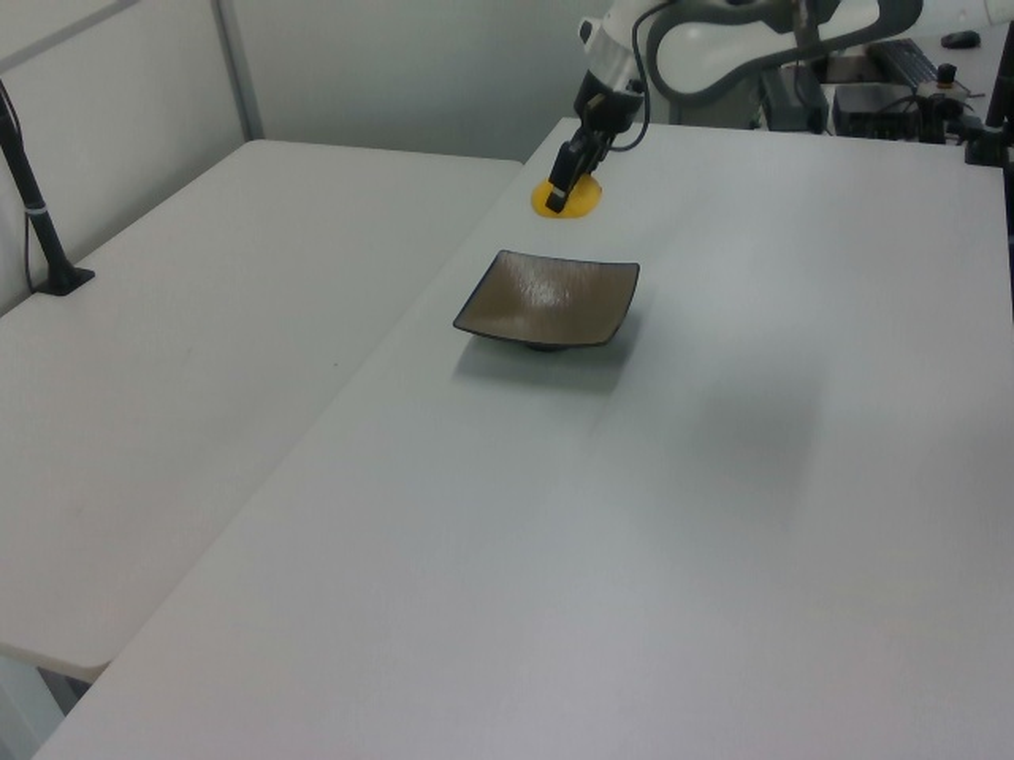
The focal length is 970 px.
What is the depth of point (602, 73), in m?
1.093
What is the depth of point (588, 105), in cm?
112.8
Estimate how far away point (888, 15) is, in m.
0.879
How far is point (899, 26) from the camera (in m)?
0.886
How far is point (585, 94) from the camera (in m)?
1.128
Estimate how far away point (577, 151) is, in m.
1.132
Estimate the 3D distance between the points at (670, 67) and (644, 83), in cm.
13.4
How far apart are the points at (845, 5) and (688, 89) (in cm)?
16.1
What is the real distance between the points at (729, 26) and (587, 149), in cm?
26.2
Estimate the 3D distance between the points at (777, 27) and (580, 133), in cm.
29.2
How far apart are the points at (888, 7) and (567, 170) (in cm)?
39.7
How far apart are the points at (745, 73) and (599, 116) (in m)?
0.220
